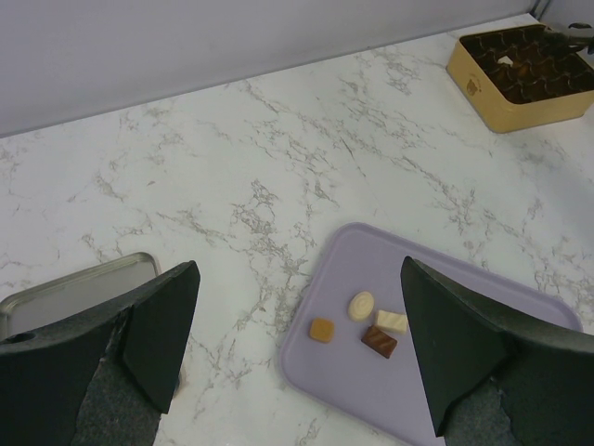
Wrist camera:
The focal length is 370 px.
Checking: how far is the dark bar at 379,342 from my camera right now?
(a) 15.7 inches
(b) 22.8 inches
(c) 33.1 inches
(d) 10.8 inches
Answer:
a
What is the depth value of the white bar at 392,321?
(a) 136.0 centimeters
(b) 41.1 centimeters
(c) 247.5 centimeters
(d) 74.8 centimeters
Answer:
b
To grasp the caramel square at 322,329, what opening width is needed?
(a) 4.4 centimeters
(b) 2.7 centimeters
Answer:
b
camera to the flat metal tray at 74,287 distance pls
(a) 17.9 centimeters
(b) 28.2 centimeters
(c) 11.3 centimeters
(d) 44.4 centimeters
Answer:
d
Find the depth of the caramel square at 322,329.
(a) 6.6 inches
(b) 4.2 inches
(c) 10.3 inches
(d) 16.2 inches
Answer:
d
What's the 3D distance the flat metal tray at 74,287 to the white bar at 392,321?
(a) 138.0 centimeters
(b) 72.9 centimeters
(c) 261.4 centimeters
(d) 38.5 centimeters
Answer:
d
